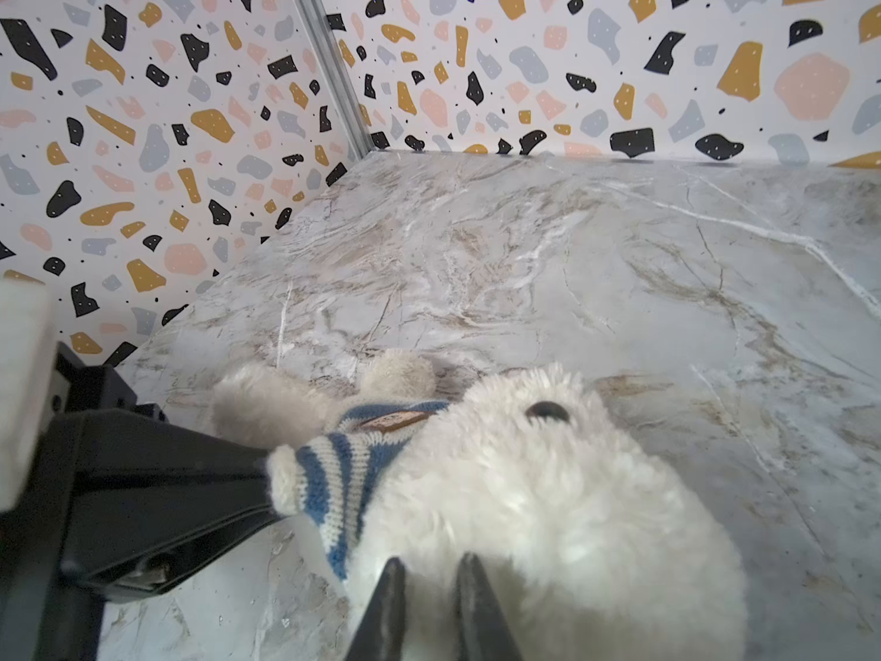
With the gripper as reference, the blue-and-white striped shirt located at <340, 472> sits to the left.
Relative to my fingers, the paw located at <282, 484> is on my left.
